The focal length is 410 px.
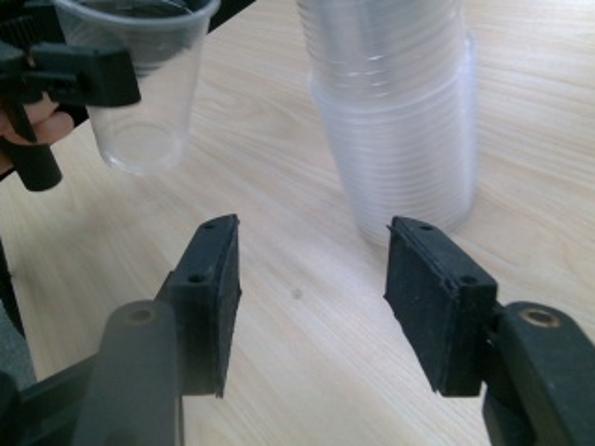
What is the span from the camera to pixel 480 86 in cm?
29.0

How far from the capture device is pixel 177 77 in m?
0.178

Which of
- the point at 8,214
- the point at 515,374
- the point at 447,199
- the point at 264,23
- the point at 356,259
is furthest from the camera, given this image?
the point at 264,23

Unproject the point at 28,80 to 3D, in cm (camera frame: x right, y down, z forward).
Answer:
(-10.9, -5.8, 15.8)

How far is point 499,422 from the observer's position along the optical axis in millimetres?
68

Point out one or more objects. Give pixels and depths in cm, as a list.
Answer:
- cup (164, 104): 18.6 cm

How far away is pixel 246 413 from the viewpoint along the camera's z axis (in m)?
0.192

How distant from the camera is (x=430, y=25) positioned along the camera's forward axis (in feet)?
0.468

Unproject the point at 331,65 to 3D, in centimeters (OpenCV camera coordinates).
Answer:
(1.4, -6.3, 16.2)

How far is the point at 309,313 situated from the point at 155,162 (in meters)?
0.114

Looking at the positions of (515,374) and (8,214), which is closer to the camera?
(515,374)

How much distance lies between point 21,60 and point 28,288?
0.220 m

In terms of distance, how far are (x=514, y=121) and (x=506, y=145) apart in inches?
0.88

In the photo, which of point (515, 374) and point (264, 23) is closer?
point (515, 374)

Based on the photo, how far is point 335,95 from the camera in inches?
6.70

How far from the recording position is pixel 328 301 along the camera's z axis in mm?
217

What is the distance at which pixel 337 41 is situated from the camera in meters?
0.152

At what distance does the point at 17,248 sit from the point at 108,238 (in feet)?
0.359
